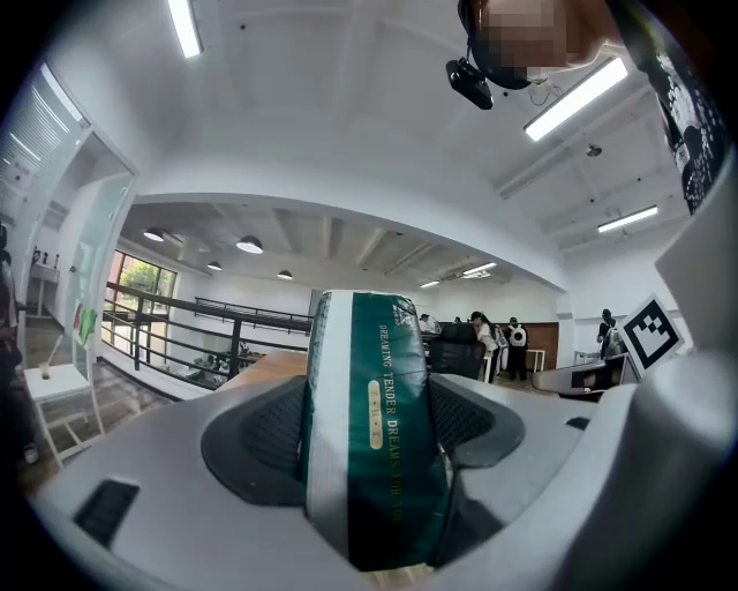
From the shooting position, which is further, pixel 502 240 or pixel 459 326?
pixel 502 240

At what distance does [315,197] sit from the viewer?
62.27 inches

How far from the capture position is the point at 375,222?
180.2cm

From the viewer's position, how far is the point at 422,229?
1.826m

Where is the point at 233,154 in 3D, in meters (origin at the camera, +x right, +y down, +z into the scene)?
(-1.591, -1.681, 1.441)

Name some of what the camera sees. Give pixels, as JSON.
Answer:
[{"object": "packet", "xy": [373, 421]}]

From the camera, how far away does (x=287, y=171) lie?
1564 mm

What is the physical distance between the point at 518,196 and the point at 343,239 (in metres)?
4.852

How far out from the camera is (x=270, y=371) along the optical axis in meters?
0.778

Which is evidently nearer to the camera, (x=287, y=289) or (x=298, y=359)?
(x=298, y=359)

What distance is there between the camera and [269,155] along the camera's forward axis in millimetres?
1544

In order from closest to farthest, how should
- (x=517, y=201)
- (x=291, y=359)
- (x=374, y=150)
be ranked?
(x=291, y=359) < (x=374, y=150) < (x=517, y=201)

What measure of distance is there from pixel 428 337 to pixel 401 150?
2.433 m

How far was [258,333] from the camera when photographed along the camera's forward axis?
18.541 ft

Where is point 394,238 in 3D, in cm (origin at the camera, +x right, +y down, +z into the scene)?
(84.4, -165.6, 499.6)

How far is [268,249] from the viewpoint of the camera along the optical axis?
6211 mm

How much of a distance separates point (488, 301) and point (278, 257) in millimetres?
7630

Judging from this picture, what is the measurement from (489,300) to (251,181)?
20.793ft
